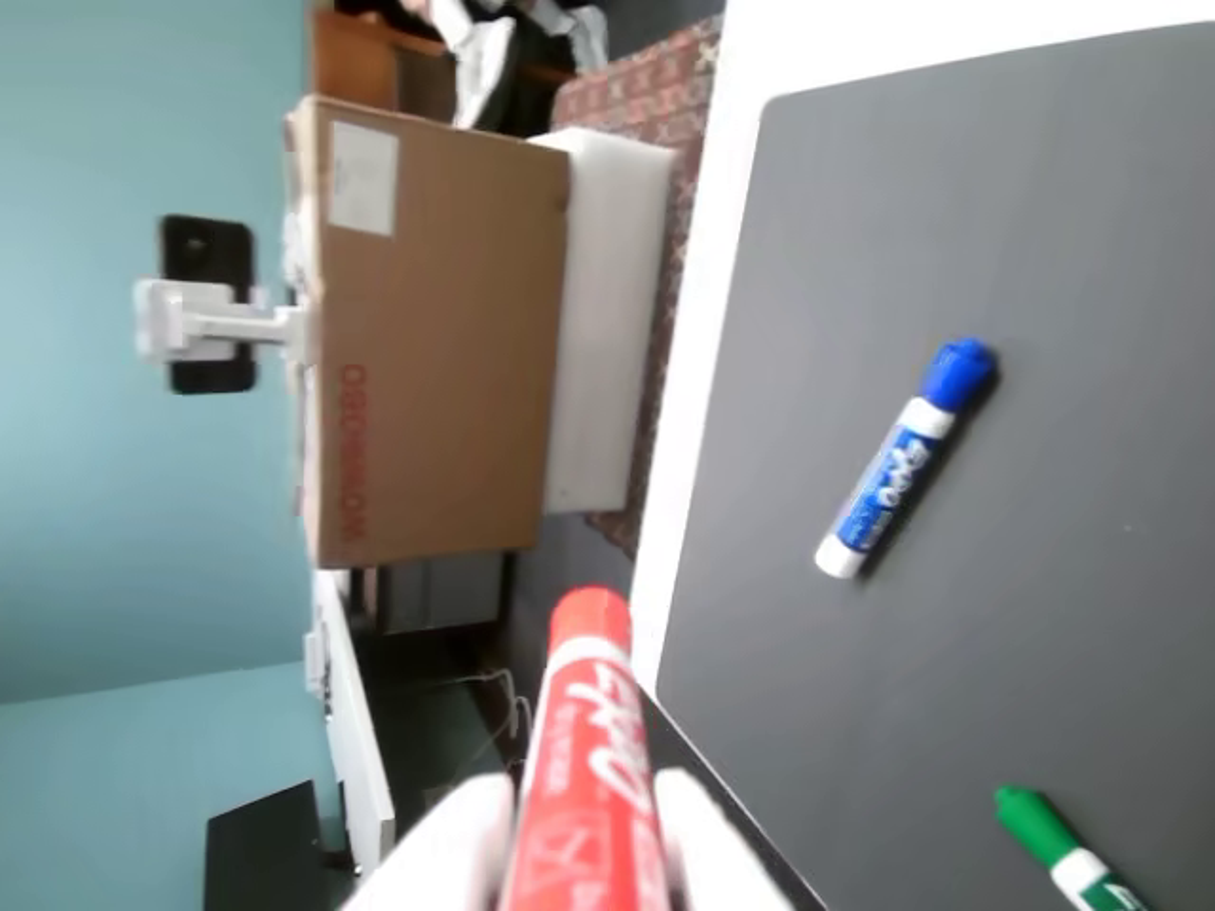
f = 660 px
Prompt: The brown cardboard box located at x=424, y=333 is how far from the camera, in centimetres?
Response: 63.8 centimetres

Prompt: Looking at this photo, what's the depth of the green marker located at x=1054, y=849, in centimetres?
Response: 23.2 centimetres

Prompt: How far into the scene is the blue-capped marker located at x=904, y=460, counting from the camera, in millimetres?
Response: 283 millimetres

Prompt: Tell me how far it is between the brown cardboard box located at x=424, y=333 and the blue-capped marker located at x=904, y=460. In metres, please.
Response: 0.483 metres

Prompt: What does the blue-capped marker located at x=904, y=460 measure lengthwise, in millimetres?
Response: 125 millimetres

